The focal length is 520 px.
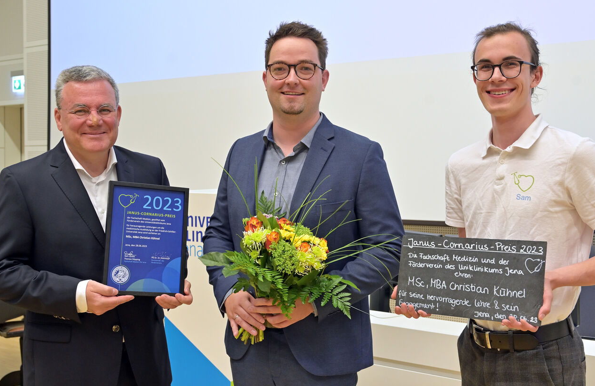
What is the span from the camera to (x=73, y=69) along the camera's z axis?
1.88 metres

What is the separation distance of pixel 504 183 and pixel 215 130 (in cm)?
329

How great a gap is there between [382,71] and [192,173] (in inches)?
79.2

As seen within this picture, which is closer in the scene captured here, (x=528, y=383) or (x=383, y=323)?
(x=528, y=383)

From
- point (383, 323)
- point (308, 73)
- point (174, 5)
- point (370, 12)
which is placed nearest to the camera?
point (308, 73)

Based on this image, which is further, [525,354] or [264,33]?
[264,33]

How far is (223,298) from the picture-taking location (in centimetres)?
172

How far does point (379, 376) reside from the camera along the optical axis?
2418mm

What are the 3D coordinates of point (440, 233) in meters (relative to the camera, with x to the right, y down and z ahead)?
(0.99, 0.28, 3.60)

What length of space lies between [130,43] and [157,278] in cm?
373

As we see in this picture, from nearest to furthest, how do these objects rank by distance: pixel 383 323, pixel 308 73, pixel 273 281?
pixel 273 281
pixel 308 73
pixel 383 323

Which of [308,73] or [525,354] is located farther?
[308,73]

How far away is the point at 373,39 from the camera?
3.62 metres

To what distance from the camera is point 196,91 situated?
4564 millimetres

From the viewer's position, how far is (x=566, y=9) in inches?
118

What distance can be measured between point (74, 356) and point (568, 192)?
168 centimetres

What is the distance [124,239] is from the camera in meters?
1.75

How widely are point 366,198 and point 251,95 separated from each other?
2.78 metres

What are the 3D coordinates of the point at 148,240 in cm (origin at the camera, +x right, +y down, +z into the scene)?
(-51, 16, 178)

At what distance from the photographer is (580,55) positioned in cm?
301

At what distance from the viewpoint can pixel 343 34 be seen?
147 inches

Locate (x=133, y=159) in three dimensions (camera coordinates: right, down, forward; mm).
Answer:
(-649, -134, 2052)

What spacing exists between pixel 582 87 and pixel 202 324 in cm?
254
